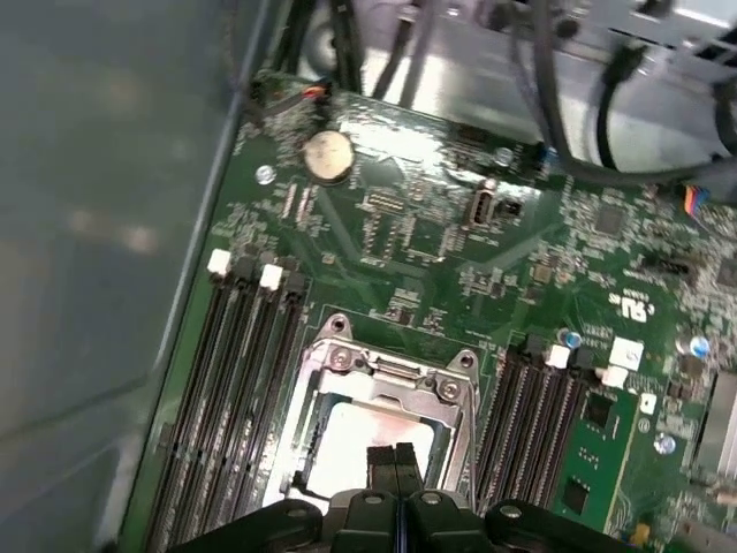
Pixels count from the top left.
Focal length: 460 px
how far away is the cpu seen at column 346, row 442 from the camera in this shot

approximately 7.1 inches

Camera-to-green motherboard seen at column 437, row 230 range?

approximately 7.6 inches

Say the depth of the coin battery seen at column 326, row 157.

approximately 7.3 inches

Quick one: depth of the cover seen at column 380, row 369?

approximately 7.3 inches

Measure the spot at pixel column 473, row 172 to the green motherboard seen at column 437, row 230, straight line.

approximately 1.2 inches

